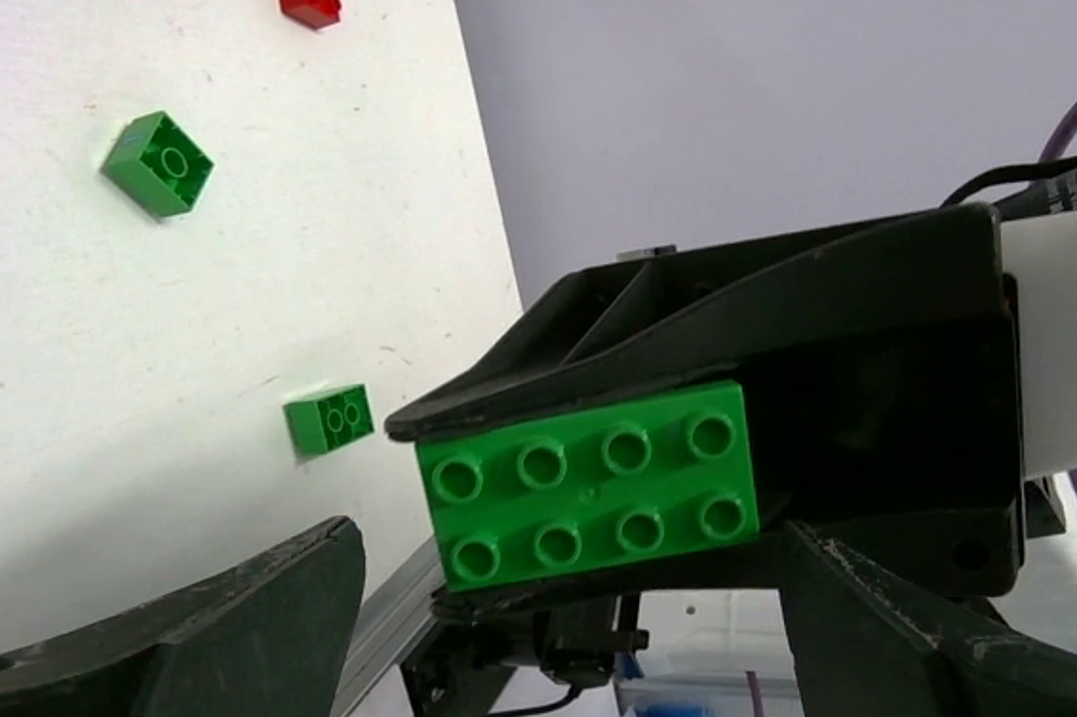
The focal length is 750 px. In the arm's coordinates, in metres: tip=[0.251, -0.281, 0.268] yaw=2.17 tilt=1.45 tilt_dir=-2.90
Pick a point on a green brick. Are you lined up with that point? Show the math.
Green brick: at (592, 487)
Where the gripper would land if lowered straight down: (568, 536)
Gap right in the image: about -0.007 m (as if seen from straight overhead; perspective puts the point's pixel right of the landing spot)
Gap up in the image: about 0.007 m
Image right, in the arm's axes = (cos(yaw), sin(yaw)) = (cos(2.17), sin(2.17)) = (-0.564, 0.826)
Image up, in the arm's axes = (-sin(yaw), cos(yaw)) = (-0.826, -0.564)
Move = gap right * image right + gap up * image up = -0.007 * (-0.564, 0.826) + 0.007 * (-0.826, -0.564) = (-0.002, -0.010) m
New position = tip + move = (0.251, -0.281) + (-0.002, -0.010) = (0.249, -0.291) m
Distance to move = sqrt((-0.002)^2 + (-0.010)^2) = 0.010 m
Lined up (within 0.02 m)? 0.010 < 0.02, so yes
